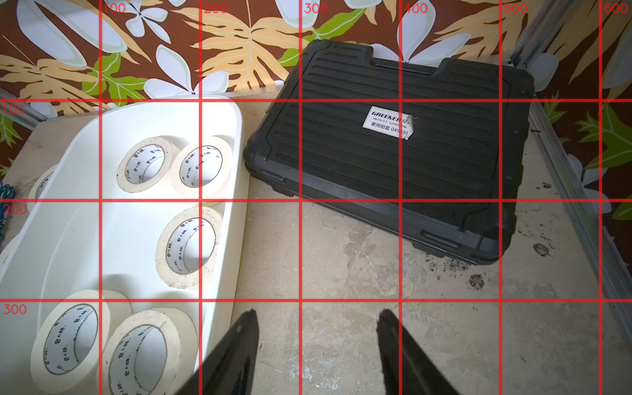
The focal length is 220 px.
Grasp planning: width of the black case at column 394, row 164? 0.358 meters
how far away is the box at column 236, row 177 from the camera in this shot 0.306 meters
